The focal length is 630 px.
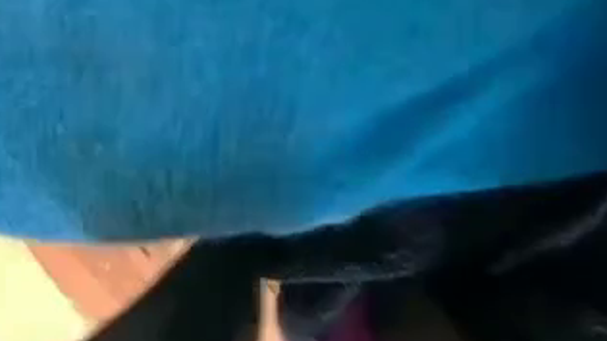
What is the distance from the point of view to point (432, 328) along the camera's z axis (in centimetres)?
7.6

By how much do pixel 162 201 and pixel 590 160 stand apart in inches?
1.92

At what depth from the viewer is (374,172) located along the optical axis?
7.0 cm

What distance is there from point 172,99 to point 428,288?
0.128 ft

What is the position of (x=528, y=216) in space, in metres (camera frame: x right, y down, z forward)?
(0.029, 0.006, 0.083)

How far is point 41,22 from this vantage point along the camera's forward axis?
0.208 feet

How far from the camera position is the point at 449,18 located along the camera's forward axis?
6.5 cm

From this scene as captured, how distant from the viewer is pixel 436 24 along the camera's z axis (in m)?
0.065

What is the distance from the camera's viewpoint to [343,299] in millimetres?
95

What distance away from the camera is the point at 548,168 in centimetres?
7.3

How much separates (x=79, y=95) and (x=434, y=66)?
0.038 meters

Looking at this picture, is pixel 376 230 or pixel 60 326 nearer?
pixel 376 230

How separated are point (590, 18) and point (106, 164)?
55 millimetres

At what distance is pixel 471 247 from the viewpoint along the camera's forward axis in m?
0.084

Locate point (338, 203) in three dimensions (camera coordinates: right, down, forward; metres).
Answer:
(0.004, 0.004, 0.072)

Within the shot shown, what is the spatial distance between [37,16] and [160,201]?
0.080 feet

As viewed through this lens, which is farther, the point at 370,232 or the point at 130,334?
the point at 370,232

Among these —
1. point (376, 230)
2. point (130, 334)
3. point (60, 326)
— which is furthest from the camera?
point (60, 326)

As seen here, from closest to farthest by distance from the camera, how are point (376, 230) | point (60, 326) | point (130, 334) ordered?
point (130, 334) → point (376, 230) → point (60, 326)

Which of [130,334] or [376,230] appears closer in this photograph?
[130,334]

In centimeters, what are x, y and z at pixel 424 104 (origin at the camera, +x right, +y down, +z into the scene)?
(1.3, -0.7, 6.8)

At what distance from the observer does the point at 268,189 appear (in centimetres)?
7.1
